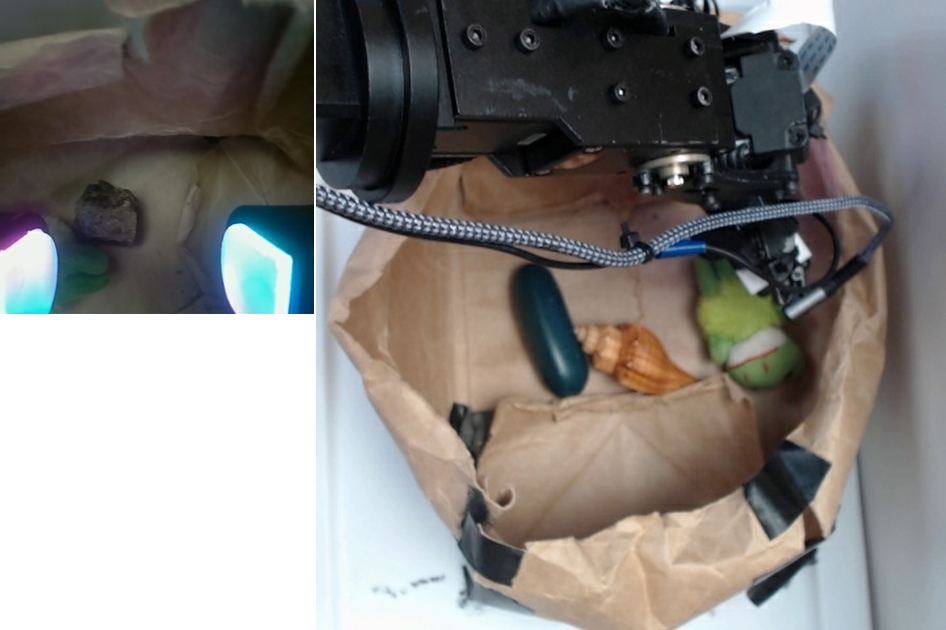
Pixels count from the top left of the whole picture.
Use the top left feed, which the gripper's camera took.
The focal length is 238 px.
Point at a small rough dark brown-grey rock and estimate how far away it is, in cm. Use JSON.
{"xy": [108, 211], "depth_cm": 9.9}
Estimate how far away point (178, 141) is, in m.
0.132
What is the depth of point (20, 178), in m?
0.119
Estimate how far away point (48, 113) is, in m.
0.080
